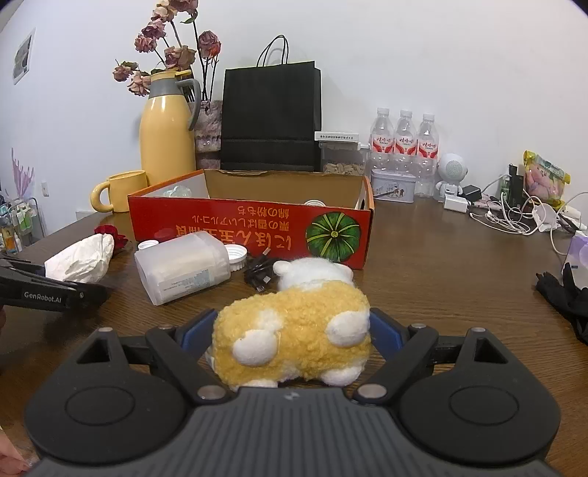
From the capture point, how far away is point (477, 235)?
1.383 ft

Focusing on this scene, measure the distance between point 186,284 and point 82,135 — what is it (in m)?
1.233

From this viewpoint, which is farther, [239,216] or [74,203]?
[74,203]

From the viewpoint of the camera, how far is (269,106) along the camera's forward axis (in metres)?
0.617

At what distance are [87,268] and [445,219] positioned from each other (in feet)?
1.941

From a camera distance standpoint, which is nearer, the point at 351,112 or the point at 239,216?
the point at 239,216

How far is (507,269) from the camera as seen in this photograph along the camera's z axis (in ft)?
0.992

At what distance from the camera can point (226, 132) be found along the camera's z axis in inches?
26.36

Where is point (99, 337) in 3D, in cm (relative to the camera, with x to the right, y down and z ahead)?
(-6.6, 3.1, 7.2)

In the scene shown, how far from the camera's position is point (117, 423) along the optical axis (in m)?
0.038

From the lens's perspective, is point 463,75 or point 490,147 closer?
point 463,75

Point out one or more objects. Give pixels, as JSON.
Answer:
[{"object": "black glove", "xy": [566, 293]}]

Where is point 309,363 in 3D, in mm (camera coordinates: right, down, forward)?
(8, 54, 118)

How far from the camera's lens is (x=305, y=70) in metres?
0.553

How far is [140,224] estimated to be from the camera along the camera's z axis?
348 millimetres

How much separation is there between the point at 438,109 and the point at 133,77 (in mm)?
826

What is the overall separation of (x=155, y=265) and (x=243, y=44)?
754 millimetres

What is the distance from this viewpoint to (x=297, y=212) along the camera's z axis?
0.949 feet
